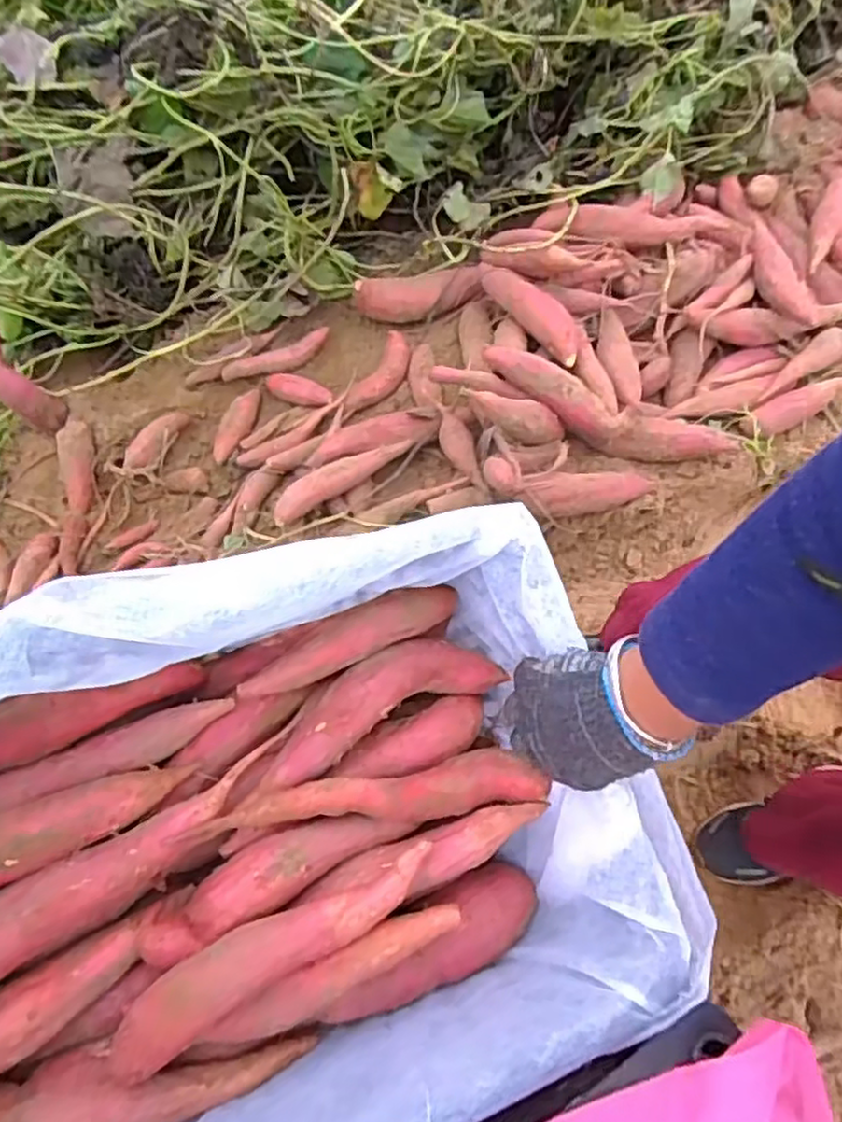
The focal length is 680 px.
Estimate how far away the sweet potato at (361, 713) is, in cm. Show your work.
Opposite edges: (255, 794), (502, 671)
Actual size ~ 21.6 cm
Size in the image = sqrt((502 - 255)**2 + (794 - 671)**2) = 276 px
Distance from the camera = focal length * actual size / size in the image = 680 * 21.6 / 276 = 53.2 cm
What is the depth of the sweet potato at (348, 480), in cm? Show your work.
Opposite edges: (273, 521), (414, 440)
Actual size ~ 22.8 cm
Size in the image = sqrt((414 - 273)**2 + (521 - 440)**2) = 163 px
Distance from the camera = focal length * actual size / size in the image = 680 * 22.8 / 163 = 95.1 cm
